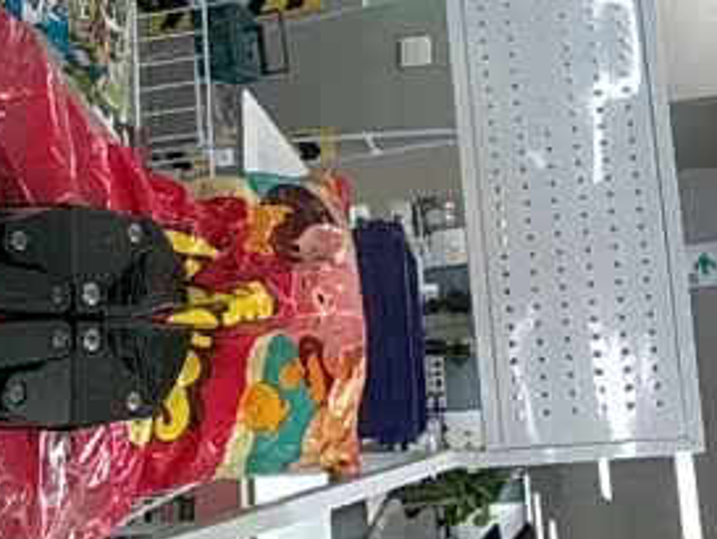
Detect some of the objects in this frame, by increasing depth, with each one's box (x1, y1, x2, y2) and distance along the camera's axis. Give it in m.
- white perforated metal panel: [449, 0, 701, 460], 0.533 m
- green potted plant: [399, 471, 510, 526], 8.514 m

